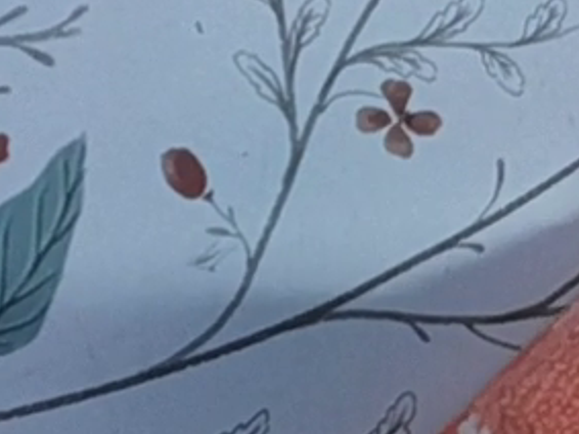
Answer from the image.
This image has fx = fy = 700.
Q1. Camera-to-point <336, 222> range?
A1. 10.2 centimeters.

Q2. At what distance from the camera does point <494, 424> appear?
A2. 8.3 centimeters.

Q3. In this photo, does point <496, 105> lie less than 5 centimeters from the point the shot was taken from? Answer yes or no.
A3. No.

